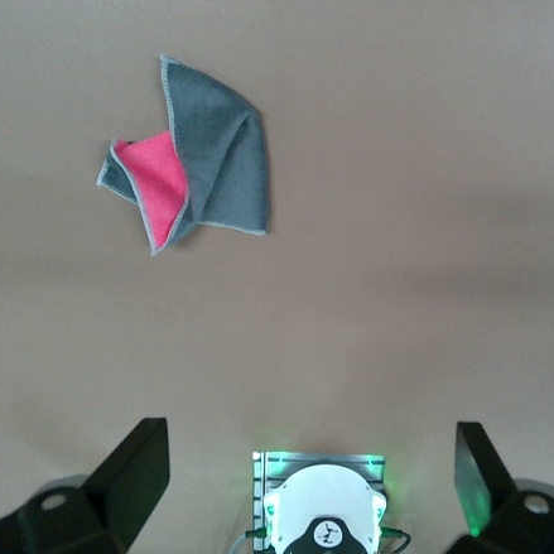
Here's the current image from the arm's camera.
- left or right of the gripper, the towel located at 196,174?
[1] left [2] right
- 1
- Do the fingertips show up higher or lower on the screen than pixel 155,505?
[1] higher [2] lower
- 1
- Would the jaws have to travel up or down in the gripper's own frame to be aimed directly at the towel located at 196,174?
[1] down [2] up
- 2
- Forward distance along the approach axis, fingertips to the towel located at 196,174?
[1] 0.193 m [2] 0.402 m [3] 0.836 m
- 2
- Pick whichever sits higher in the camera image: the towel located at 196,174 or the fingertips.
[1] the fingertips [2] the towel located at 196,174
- 2
